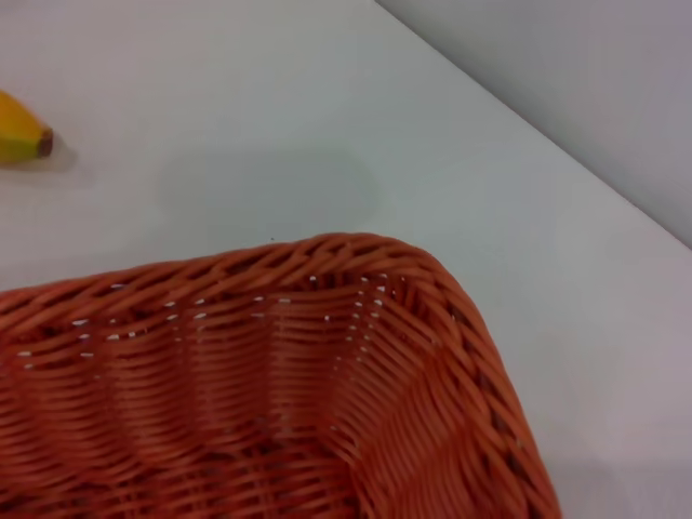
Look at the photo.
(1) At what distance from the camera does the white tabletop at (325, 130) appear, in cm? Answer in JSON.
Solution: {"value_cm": 36.5}
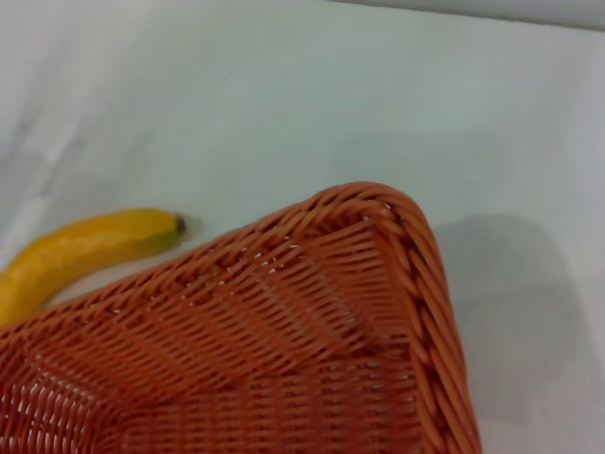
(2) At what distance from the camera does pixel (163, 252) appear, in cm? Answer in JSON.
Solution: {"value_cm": 41.4}
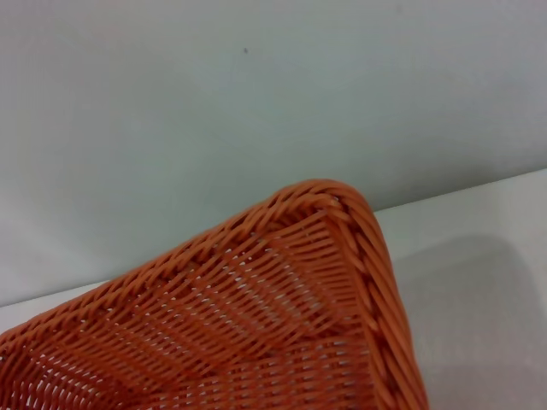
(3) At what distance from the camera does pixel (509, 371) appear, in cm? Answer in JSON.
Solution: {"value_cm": 28.8}
